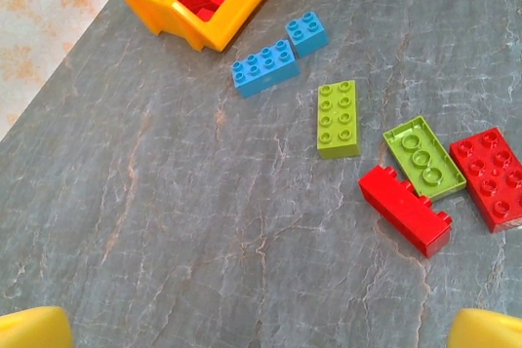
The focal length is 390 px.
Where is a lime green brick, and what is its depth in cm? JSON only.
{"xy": [432, 173], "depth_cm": 27.5}
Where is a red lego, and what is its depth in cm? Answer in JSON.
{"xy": [502, 189], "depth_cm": 24.2}
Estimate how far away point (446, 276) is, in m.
0.251
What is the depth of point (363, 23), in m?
0.371
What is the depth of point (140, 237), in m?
0.370
